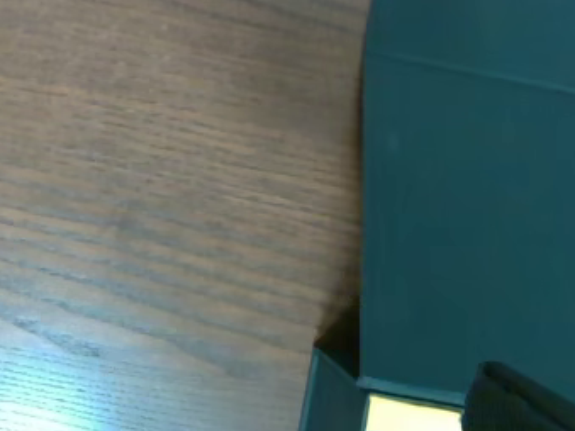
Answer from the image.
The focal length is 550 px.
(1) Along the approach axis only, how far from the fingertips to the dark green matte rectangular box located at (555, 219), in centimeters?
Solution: 16.4 cm
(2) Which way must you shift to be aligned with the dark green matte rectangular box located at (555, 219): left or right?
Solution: right
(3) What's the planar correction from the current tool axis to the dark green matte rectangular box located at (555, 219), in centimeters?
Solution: right: 17.0 cm / down: 5.6 cm
